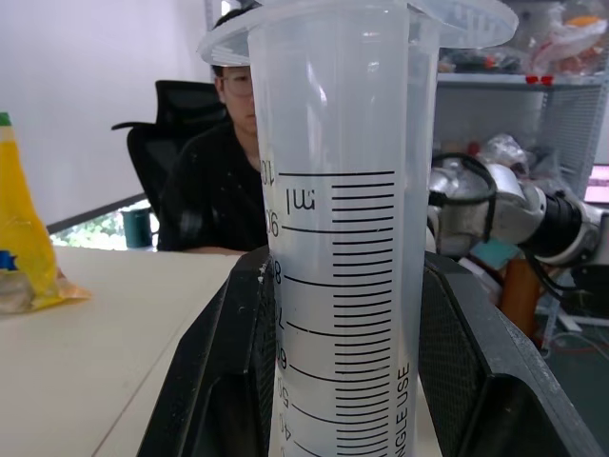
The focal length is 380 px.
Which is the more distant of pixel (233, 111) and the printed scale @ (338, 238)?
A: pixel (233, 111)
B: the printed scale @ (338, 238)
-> A
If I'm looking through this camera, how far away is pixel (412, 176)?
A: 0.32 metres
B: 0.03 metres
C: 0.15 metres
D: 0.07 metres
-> D
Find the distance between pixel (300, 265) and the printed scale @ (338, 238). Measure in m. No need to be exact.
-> 0.01 metres
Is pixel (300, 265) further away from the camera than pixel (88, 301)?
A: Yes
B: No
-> B
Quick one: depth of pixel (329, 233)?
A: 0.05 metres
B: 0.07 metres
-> B
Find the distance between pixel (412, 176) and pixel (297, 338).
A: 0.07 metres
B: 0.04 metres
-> B
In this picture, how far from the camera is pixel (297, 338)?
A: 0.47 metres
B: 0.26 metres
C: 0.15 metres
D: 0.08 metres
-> D
